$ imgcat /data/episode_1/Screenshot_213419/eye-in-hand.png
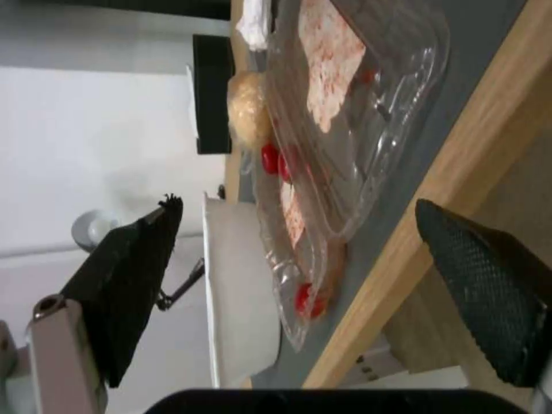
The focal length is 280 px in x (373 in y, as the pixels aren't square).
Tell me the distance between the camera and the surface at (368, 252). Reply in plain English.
Seen from the camera, the surface at (368, 252) lies at a depth of 18.9 cm.
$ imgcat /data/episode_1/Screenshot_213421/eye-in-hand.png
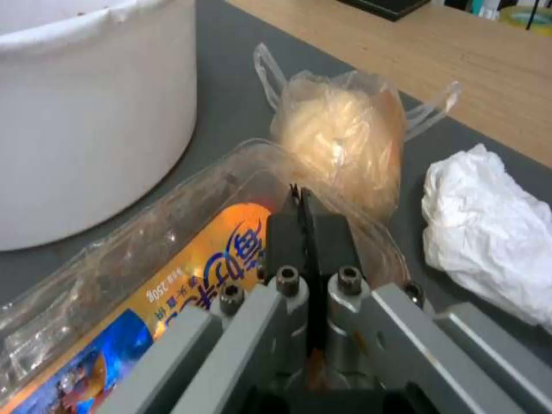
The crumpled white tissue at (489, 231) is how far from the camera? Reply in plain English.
From the look of it, the crumpled white tissue at (489, 231) is 13.5 cm from the camera.
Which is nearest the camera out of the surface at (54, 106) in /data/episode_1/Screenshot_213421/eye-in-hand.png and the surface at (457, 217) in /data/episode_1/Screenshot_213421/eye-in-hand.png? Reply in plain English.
Comparing how far the surface at (54, 106) in /data/episode_1/Screenshot_213421/eye-in-hand.png and the surface at (457, 217) in /data/episode_1/Screenshot_213421/eye-in-hand.png are from the camera, the nearer is the surface at (54, 106) in /data/episode_1/Screenshot_213421/eye-in-hand.png.
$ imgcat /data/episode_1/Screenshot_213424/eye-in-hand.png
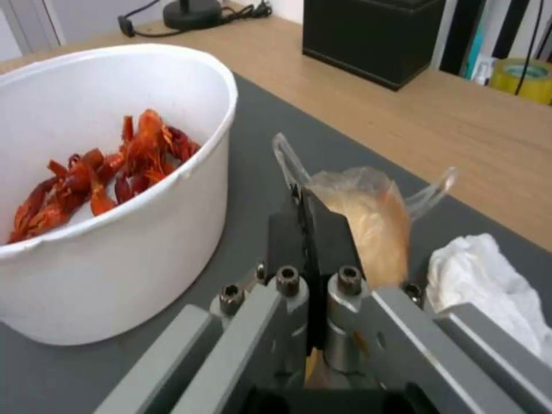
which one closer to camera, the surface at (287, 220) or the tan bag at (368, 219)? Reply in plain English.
Looking at the surface at (287, 220) and the tan bag at (368, 219), what sits nearer the lens is the surface at (287, 220).
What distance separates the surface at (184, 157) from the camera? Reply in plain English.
The depth of the surface at (184, 157) is 29.0 cm.
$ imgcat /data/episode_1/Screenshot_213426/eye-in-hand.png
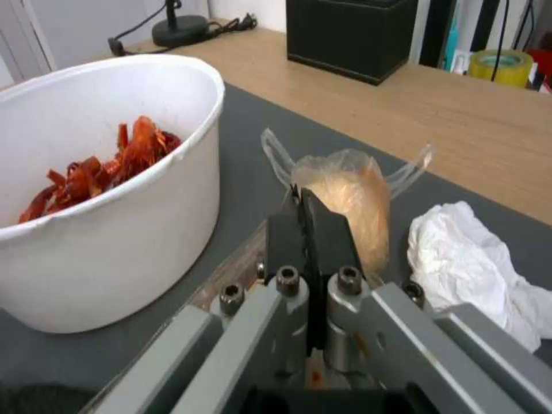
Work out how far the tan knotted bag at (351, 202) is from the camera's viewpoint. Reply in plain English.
In camera coordinates, the tan knotted bag at (351, 202) has a depth of 20.0 cm.
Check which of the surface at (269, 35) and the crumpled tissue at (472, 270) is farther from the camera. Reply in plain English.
From the camera's viewpoint, the farther of the surface at (269, 35) and the crumpled tissue at (472, 270) is the surface at (269, 35).
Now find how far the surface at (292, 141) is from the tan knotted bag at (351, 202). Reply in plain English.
In the real scene, the tan knotted bag at (351, 202) and the surface at (292, 141) are separated by 17.4 cm, point to point.
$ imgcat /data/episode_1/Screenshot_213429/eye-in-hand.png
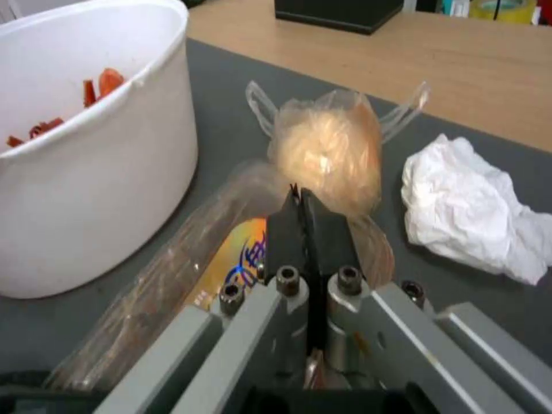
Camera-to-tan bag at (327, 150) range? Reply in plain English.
The range from the camera to the tan bag at (327, 150) is 18.1 cm.
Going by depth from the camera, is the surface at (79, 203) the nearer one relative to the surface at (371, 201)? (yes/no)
Yes.
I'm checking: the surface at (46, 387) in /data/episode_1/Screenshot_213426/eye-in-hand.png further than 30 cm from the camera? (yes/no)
No.
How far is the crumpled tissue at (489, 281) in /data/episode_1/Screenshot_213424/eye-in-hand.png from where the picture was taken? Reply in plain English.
The distance between the camera and the crumpled tissue at (489, 281) in /data/episode_1/Screenshot_213424/eye-in-hand.png comes out to 17.7 cm.
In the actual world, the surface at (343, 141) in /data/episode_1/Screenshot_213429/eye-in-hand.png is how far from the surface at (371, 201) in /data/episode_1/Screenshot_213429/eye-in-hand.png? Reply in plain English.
The segment joining the surface at (343, 141) in /data/episode_1/Screenshot_213429/eye-in-hand.png and the surface at (371, 201) in /data/episode_1/Screenshot_213429/eye-in-hand.png has a length of 3.7 cm.
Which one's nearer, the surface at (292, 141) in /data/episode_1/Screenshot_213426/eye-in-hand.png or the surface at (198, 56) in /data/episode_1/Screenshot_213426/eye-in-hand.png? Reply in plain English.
Between the surface at (292, 141) in /data/episode_1/Screenshot_213426/eye-in-hand.png and the surface at (198, 56) in /data/episode_1/Screenshot_213426/eye-in-hand.png, the one that comes first in depth is the surface at (292, 141) in /data/episode_1/Screenshot_213426/eye-in-hand.png.
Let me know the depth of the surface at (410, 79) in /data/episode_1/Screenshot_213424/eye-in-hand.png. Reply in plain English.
The camera sees the surface at (410, 79) in /data/episode_1/Screenshot_213424/eye-in-hand.png at a depth of 45.5 cm.
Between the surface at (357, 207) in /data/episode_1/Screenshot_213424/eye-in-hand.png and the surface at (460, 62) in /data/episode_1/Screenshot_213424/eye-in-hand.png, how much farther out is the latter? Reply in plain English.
Relative to the surface at (357, 207) in /data/episode_1/Screenshot_213424/eye-in-hand.png, the surface at (460, 62) in /data/episode_1/Screenshot_213424/eye-in-hand.png is further back by 40.0 cm.
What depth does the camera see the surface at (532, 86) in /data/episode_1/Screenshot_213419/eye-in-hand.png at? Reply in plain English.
The surface at (532, 86) in /data/episode_1/Screenshot_213419/eye-in-hand.png appears at a camera distance of 9.6 cm.
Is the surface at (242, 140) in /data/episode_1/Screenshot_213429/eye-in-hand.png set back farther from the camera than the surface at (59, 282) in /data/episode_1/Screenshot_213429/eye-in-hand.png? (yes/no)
Yes.
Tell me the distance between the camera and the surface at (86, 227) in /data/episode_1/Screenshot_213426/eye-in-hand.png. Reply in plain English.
From where the picture was taken, the surface at (86, 227) in /data/episode_1/Screenshot_213426/eye-in-hand.png is about 15.1 cm away.
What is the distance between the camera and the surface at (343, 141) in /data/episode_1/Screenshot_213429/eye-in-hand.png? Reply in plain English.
From the look of it, the surface at (343, 141) in /data/episode_1/Screenshot_213429/eye-in-hand.png is 18.2 cm from the camera.
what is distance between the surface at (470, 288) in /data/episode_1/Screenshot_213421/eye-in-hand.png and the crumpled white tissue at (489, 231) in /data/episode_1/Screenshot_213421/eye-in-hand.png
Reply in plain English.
From the surface at (470, 288) in /data/episode_1/Screenshot_213421/eye-in-hand.png to the crumpled white tissue at (489, 231) in /data/episode_1/Screenshot_213421/eye-in-hand.png it is 2.3 cm.
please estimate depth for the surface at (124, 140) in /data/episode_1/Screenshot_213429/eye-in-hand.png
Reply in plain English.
The distance between the lens and the surface at (124, 140) in /data/episode_1/Screenshot_213429/eye-in-hand.png is 15.9 cm.
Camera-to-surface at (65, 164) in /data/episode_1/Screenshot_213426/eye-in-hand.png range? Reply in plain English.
The distance from the camera to the surface at (65, 164) in /data/episode_1/Screenshot_213426/eye-in-hand.png is 29.7 cm.
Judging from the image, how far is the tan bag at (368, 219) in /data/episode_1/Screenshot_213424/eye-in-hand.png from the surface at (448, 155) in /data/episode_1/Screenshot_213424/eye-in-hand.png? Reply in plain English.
The tan bag at (368, 219) in /data/episode_1/Screenshot_213424/eye-in-hand.png and the surface at (448, 155) in /data/episode_1/Screenshot_213424/eye-in-hand.png sit about 21.2 cm from each other.
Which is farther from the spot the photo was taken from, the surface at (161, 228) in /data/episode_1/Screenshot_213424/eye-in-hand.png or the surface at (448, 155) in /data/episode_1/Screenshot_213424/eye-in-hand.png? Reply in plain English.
In terms of distance to the camera, between the surface at (161, 228) in /data/episode_1/Screenshot_213424/eye-in-hand.png and the surface at (448, 155) in /data/episode_1/Screenshot_213424/eye-in-hand.png the larger belongs to the surface at (448, 155) in /data/episode_1/Screenshot_213424/eye-in-hand.png.
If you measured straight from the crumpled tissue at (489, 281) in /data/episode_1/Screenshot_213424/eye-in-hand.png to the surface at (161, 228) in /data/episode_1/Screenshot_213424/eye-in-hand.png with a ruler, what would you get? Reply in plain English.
The real-world distance between the crumpled tissue at (489, 281) in /data/episode_1/Screenshot_213424/eye-in-hand.png and the surface at (161, 228) in /data/episode_1/Screenshot_213424/eye-in-hand.png is approximately 20.6 cm.
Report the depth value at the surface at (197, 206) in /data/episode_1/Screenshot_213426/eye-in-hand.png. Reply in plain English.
The surface at (197, 206) in /data/episode_1/Screenshot_213426/eye-in-hand.png appears at a camera distance of 21.5 cm.
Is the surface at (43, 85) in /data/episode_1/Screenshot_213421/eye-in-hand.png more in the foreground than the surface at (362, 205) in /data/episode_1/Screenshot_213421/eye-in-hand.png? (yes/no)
Yes.
